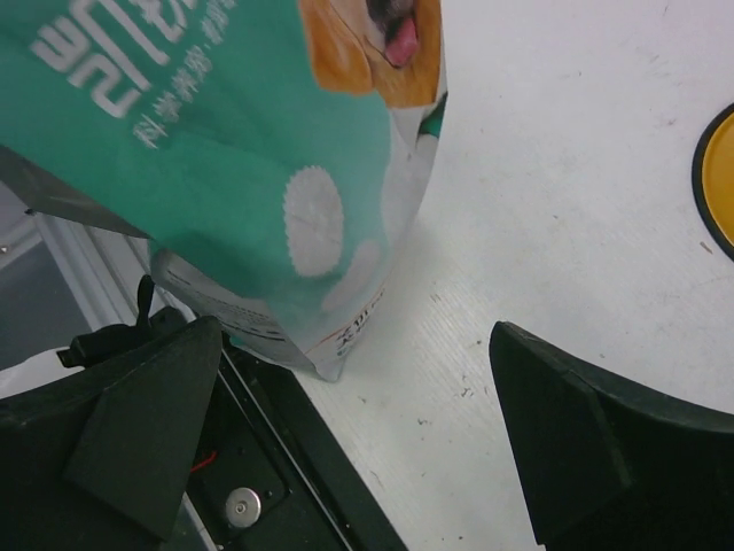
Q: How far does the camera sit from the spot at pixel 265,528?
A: About 0.349 m from the camera.
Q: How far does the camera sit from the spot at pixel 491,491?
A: About 0.342 m from the camera.
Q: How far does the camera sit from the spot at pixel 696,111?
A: About 0.415 m from the camera.
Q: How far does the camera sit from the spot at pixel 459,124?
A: About 0.444 m from the camera.
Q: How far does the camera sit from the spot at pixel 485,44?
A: About 0.470 m from the camera.
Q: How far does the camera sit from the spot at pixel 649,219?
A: About 0.391 m from the camera.
